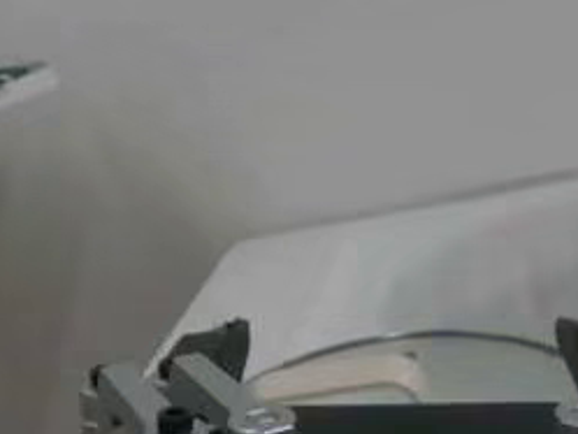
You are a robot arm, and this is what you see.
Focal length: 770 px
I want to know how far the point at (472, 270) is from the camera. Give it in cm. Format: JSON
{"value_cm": 57.3}
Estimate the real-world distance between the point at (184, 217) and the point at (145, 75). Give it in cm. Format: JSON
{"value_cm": 15.0}
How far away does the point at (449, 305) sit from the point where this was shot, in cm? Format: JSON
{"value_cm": 53.0}
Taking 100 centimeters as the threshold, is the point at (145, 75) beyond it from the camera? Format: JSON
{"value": false}
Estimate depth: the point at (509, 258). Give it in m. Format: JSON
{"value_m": 0.572}
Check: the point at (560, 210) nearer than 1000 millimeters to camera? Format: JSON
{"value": true}
